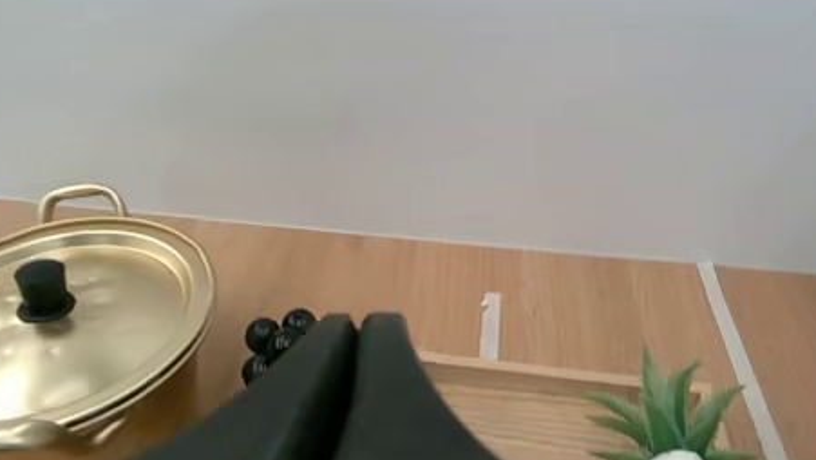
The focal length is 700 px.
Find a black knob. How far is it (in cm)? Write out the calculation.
Pixel: (47, 299)
Edge pixels: (43, 259), (46, 321)
Span in the image = √((46 - 43)² + (321 - 259)²) = 62 px
Physical span ≈ 3.2 cm
Distance = focal length × physical span / span in the image = 700 × 3.2 / 62 = 36.1 cm
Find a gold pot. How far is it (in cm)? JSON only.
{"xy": [31, 364], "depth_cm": 33.7}
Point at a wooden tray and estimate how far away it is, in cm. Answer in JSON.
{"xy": [527, 410], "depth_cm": 40.5}
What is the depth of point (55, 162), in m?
0.57
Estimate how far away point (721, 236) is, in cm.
53.6
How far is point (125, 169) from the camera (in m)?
0.57
